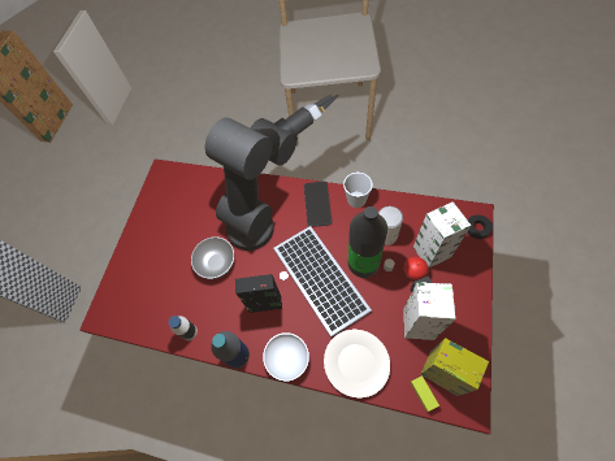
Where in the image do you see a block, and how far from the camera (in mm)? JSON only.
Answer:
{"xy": [424, 394], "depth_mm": 1047}

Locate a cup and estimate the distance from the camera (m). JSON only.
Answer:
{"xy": [358, 187], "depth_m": 1.296}

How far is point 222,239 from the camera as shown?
1.226m

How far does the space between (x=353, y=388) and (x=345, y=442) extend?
69.8 cm

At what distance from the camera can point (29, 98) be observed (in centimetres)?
215.3

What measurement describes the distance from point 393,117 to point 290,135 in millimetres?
1188

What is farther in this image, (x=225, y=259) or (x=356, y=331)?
(x=225, y=259)

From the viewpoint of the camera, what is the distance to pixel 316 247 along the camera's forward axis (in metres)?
1.228

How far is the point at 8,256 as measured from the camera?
1499 mm

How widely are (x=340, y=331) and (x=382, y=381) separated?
15.6 centimetres

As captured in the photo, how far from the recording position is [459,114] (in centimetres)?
225.0

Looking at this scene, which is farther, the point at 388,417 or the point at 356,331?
the point at 388,417

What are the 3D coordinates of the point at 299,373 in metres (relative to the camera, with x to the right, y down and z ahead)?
(-0.022, 0.358, 1.079)

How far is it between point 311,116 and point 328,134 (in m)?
0.991

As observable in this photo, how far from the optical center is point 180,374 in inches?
69.65

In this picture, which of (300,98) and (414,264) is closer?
(414,264)

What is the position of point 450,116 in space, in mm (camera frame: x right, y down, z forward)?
(744, -602, 2251)

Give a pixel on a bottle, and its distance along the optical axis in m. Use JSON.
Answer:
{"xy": [367, 242], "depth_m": 0.985}

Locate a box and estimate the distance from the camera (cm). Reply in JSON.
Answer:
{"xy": [428, 311], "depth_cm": 92.5}

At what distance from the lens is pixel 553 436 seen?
161.6 centimetres

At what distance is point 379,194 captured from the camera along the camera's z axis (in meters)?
1.309
